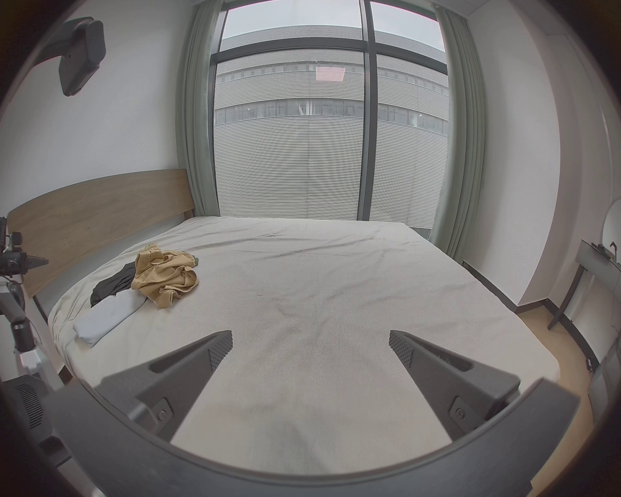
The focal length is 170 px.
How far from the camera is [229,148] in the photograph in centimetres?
130.7

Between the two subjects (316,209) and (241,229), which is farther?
(316,209)

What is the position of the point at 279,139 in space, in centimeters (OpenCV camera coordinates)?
(-26.2, -94.9, 128.3)

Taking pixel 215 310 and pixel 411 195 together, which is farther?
pixel 411 195

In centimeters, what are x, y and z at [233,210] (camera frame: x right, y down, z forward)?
(-73.7, -37.2, 151.1)

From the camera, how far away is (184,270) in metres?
0.51

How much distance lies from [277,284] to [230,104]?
169.5 cm

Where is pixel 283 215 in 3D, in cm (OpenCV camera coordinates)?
(-24.7, -31.2, 152.4)

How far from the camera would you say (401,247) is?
0.87m

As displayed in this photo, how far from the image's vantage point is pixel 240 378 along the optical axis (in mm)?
266

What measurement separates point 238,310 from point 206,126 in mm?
1554

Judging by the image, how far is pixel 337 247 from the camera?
846 mm

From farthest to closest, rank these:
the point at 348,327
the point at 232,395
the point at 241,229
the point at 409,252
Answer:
1. the point at 241,229
2. the point at 409,252
3. the point at 348,327
4. the point at 232,395

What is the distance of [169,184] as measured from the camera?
1082mm

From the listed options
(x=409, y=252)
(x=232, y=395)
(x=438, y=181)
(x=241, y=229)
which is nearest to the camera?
(x=232, y=395)

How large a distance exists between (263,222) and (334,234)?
575mm

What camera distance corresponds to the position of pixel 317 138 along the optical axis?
4.186 feet

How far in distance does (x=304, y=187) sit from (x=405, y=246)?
0.97m

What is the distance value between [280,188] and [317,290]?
1.16 meters

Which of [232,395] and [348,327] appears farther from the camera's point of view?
[348,327]

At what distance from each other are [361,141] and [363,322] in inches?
57.18

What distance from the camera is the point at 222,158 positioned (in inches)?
52.69

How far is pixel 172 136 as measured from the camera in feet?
3.49
